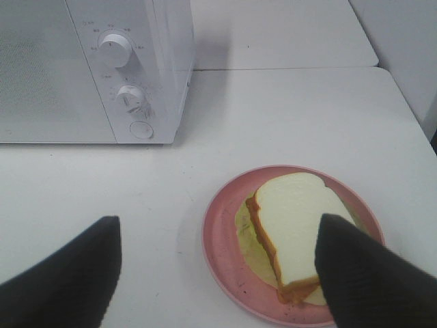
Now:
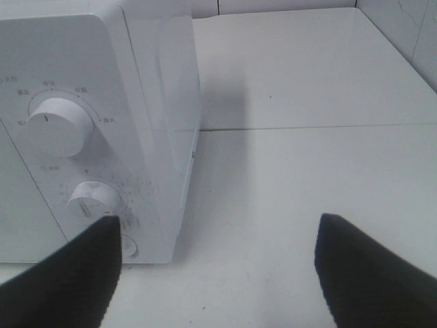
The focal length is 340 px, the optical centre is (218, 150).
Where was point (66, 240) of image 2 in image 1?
[111, 127]
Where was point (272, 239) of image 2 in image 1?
[236, 135]
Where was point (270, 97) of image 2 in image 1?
[248, 46]
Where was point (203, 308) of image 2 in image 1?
[192, 167]
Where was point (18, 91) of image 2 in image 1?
[94, 30]
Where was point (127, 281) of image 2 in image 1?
[146, 156]
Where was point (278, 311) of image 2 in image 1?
[235, 168]
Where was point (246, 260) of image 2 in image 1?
[219, 145]
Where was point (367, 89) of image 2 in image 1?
[322, 42]
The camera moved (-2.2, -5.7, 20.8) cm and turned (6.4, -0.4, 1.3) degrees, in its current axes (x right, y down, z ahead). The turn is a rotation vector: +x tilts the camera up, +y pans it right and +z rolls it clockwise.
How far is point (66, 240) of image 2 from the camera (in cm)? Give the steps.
In image 1: (111, 127)
Lens distortion: small
Corrected for the turn = (111, 127) rotated by (-6.4, 0.4, -1.3) degrees = (114, 167)
Shift in y = 167 - 240 = -73 px
Pixels from centre = 167 - 150 = 17 px
Depth = (focal length × move down - pixels from centre × move ahead) / shift = (340 × (-5.7) - 17 × 20.8) / (-73) = (-1938 - 353.6) / (-73) = -2291.6 / (-73) = 31.4 cm
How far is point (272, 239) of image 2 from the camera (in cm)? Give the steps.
In image 1: (236, 135)
Lens distortion: small
Corrected for the turn = (236, 135) rotated by (-6.4, 0.4, -1.3) degrees = (238, 173)
Shift in y = 173 - 239 = -66 px
Pixels from centre = 173 - 150 = 23 px
Depth = (focal length × move down - pixels from centre × move ahead) / shift = (340 × (-5.7) - 23 × 20.8) / (-66) = (-1938 - 478.4) / (-66) = -2416.4 / (-66) = 36.6 cm
